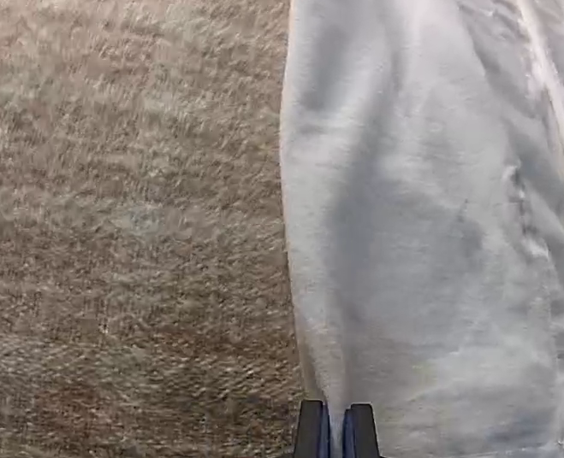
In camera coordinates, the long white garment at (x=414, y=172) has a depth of 174 mm.
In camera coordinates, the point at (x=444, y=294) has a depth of 157 mm.
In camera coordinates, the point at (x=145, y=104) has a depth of 156 mm.
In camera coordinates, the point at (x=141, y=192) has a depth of 142 mm.
